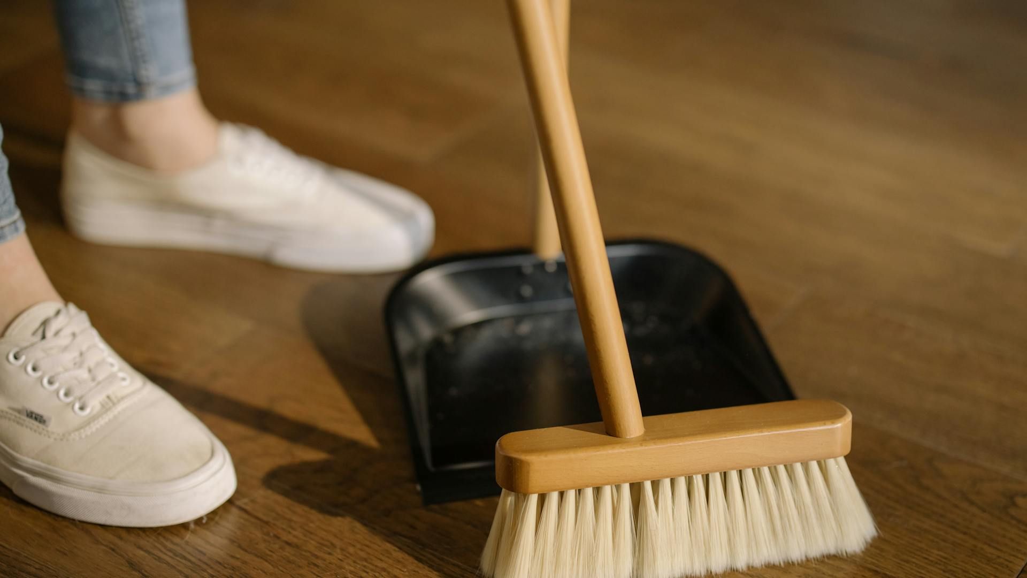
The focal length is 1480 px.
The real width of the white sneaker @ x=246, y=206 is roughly ten centimetres.
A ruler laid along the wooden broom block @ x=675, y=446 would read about nineteen centimetres.
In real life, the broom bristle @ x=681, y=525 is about twenty-one centimetres long.
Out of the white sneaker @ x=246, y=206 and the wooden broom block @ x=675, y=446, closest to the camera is the wooden broom block.
